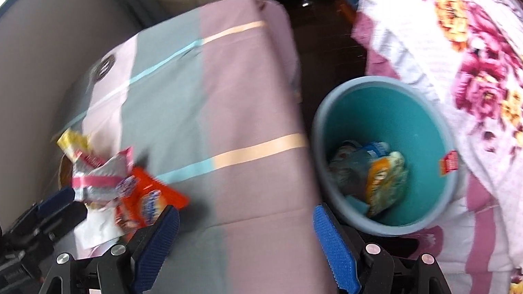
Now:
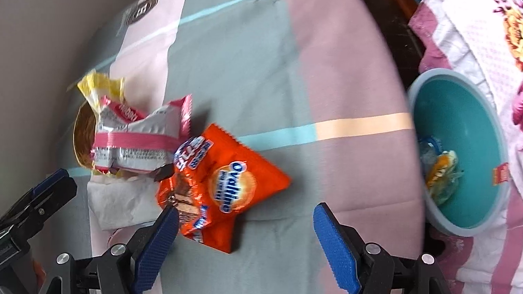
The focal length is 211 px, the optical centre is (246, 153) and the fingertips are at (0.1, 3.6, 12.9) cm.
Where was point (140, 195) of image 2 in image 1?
[107, 220]
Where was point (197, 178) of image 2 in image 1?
[130, 203]
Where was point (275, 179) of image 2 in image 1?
[179, 201]
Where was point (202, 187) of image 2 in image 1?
[133, 209]
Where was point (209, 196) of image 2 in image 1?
[137, 215]
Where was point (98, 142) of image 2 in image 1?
[74, 184]
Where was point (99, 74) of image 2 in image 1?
[72, 132]
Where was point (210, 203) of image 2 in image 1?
[140, 219]
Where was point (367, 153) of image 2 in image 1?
[253, 174]
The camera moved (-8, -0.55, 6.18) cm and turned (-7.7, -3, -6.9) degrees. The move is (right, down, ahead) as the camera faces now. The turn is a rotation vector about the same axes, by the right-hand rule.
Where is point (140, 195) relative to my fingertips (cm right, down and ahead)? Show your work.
Match in image 1: (107, 220)
Lens distortion: too large to triangulate
Estimated depth: about 19.0 cm
Right of the camera: about -10.6 cm
Down from the camera: about 4.2 cm
Offset = (right, down, depth) - fingertips = (-10.6, 4.2, 19.0) - (0.1, 3.6, 12.9) = (-10.7, 0.6, 6.1) cm
Between the fingers? no
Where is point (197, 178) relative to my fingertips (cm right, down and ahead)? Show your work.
Match in image 1: (130, 203)
Lens distortion: too large to triangulate
Estimated depth: about 13.6 cm
Right of the camera = (x - centre x) * depth / focal length = (197 - 246) * 13.6 / 211 = -3.2 cm
Down from the camera = (y - centre y) * depth / focal length = (178 - 153) * 13.6 / 211 = 1.6 cm
Offset = (right, down, depth) - fingertips = (-3.2, 1.6, 13.6) - (0.1, 3.6, 12.9) = (-3.3, -2.0, 0.7) cm
Between the fingers? maybe
